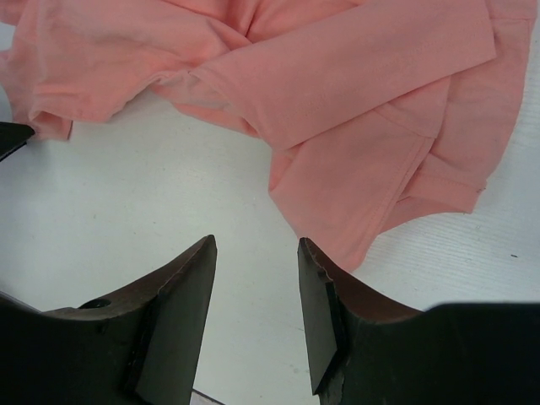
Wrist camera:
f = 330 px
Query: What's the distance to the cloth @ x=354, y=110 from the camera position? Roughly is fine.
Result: Approximately 248mm.
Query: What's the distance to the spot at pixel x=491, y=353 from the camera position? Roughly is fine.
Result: Approximately 30mm.
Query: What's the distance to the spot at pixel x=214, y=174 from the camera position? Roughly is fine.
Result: Approximately 349mm.
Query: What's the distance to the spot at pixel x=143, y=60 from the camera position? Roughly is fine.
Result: Approximately 320mm.
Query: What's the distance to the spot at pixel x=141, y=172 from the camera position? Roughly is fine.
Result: Approximately 386mm.
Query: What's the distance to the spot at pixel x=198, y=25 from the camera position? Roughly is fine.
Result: Approximately 263mm.
